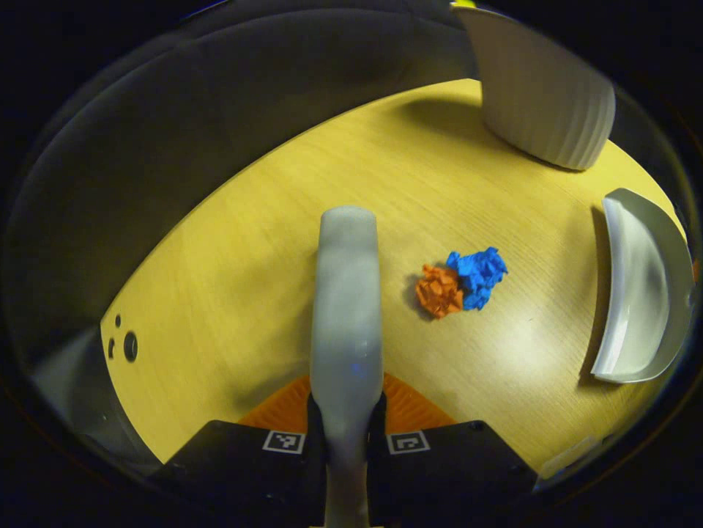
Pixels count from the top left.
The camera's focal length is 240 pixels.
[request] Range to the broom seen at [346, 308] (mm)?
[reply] 111 mm
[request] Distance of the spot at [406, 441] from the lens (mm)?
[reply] 60 mm
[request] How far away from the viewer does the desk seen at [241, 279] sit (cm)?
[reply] 19.9 cm
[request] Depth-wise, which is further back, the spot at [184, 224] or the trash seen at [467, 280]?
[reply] The spot at [184, 224]
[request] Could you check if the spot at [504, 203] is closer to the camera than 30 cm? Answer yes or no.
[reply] Yes
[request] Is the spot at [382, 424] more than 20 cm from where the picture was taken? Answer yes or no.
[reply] No
